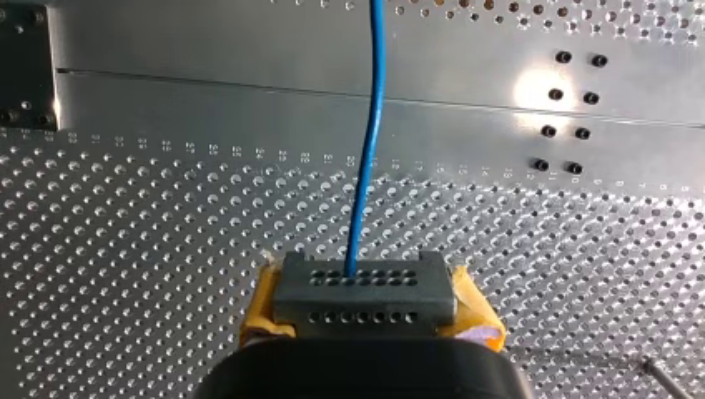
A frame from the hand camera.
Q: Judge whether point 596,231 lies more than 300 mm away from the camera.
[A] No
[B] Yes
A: [B] Yes
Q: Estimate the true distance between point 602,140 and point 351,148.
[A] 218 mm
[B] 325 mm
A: [A] 218 mm
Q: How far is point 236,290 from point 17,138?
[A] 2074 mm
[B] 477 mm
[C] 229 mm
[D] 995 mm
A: [C] 229 mm
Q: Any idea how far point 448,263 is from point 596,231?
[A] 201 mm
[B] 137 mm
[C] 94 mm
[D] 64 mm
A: [B] 137 mm
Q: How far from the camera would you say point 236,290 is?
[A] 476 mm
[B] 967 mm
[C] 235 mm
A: [A] 476 mm
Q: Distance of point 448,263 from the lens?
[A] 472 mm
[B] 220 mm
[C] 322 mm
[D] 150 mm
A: [A] 472 mm
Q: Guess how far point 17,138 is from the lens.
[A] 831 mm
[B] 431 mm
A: [B] 431 mm
